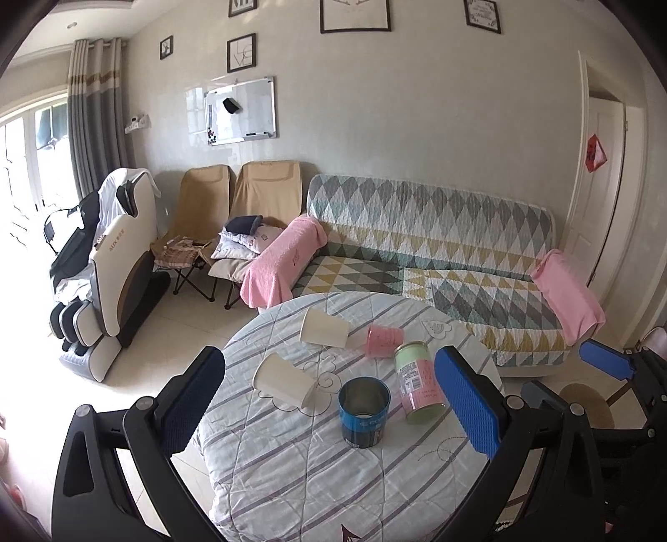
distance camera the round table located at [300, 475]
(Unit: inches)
Around 11 inches.
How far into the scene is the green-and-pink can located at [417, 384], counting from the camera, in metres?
The camera is 0.35 metres from the green-and-pink can located at [417, 384].
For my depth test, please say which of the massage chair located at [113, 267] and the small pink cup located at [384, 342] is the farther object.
The massage chair, by depth.
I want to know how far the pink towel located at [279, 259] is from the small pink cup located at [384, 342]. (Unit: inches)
It comes to 30 inches.
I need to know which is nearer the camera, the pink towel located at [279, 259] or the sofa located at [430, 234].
Looks like the pink towel.
